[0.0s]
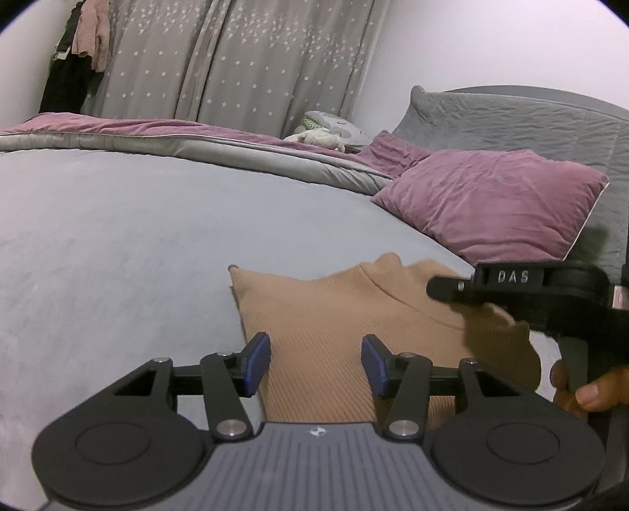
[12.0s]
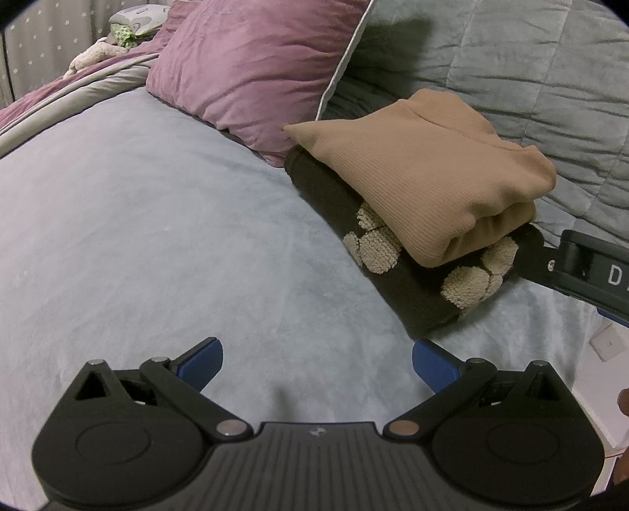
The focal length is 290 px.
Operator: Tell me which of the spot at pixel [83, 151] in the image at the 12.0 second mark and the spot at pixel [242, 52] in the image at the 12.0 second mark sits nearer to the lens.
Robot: The spot at pixel [242, 52] in the image at the 12.0 second mark.
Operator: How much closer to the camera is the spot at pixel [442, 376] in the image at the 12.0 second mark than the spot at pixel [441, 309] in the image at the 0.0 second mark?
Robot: 3.3 inches.
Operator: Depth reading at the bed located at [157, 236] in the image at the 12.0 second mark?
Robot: Around 11.7 inches.
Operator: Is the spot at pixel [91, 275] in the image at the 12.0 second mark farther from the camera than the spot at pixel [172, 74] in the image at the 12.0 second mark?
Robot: No.
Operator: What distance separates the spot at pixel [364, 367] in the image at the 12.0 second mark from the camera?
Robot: Around 9.1 inches.
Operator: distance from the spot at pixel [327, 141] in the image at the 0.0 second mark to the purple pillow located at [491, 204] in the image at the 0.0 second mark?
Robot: Around 27.4 inches.
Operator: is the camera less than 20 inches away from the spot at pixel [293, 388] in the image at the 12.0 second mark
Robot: Yes.
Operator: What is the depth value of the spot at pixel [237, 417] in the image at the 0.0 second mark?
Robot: Around 2.5 inches.
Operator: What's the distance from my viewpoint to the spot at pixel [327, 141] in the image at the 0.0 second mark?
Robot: Around 41.1 inches.
